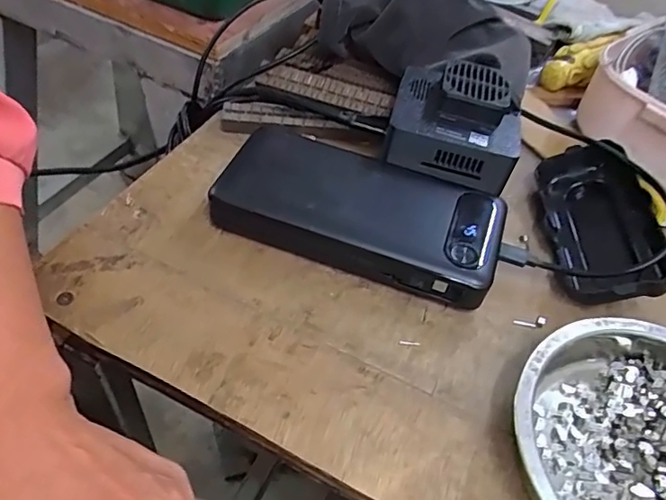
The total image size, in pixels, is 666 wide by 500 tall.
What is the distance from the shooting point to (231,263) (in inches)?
11.34

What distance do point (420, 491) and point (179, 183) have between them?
21.1 centimetres

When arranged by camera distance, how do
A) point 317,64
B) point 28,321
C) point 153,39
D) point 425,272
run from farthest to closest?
point 153,39
point 317,64
point 425,272
point 28,321

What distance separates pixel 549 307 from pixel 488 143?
0.312 ft

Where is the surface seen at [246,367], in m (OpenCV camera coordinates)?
(-0.040, 0.054, 0.249)

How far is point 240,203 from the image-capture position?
0.936 ft

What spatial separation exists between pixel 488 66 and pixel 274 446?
244 mm

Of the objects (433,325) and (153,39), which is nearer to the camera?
(433,325)

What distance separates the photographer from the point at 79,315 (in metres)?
0.26

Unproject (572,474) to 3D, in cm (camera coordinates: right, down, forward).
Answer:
(10.2, 9.5, 23.1)

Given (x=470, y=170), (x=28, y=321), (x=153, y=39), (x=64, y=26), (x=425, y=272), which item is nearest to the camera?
(x=28, y=321)

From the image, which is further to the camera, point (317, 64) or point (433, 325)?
point (317, 64)

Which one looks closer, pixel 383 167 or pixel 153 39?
pixel 383 167

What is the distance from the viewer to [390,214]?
288 millimetres

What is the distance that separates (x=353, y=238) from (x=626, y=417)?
0.493 ft

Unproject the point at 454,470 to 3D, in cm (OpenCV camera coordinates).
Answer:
(5.1, 9.3, 22.9)

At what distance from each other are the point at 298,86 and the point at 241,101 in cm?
4.4

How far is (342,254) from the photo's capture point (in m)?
0.28

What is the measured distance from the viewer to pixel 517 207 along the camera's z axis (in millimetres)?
342

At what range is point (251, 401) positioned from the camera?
23.9 centimetres

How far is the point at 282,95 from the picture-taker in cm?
35.8

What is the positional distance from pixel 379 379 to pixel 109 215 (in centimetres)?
17.3

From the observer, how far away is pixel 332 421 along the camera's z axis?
0.777 ft
